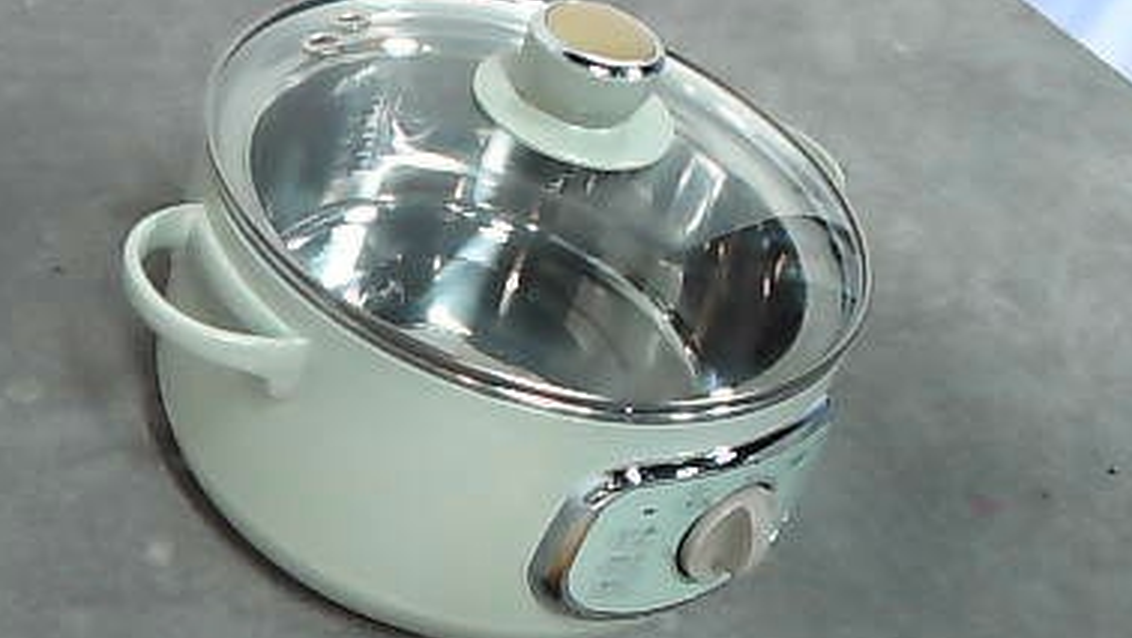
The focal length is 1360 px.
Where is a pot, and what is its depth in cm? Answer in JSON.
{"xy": [504, 319], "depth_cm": 56.0}
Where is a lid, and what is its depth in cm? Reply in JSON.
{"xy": [504, 184], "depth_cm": 44.9}
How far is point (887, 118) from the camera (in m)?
0.878
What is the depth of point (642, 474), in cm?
40.4
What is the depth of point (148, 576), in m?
0.482
